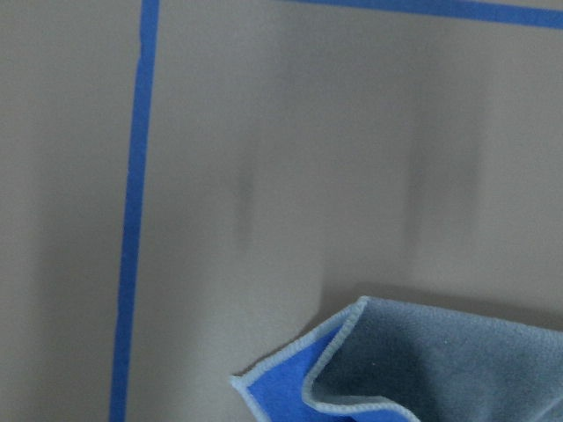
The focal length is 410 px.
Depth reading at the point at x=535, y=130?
The camera is 23.4 centimetres from the point at x=535, y=130.
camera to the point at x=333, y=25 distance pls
22.9 centimetres from the camera.
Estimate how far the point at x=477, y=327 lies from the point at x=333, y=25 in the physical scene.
About 18.8 centimetres apart.
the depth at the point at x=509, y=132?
Estimated at 23.4 centimetres.
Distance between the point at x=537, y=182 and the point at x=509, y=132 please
Approximately 3.4 centimetres.
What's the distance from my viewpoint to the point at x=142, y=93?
23.3 centimetres.
